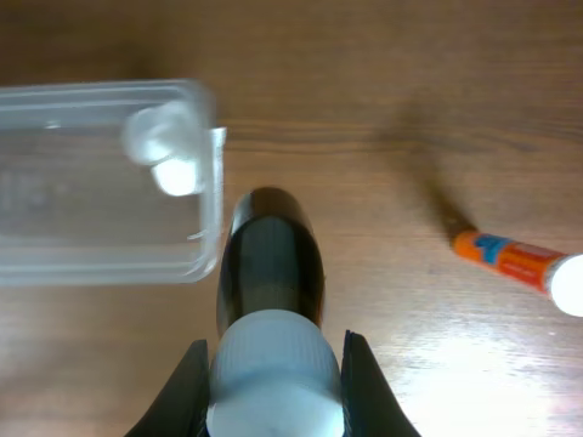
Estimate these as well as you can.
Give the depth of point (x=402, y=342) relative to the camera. 14.6 in
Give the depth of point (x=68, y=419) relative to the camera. 14.6 in
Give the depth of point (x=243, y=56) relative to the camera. 13.5 in
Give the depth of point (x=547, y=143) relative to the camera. 14.0 in
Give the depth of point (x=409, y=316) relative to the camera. 14.5 in
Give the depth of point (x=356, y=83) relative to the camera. 13.7 in
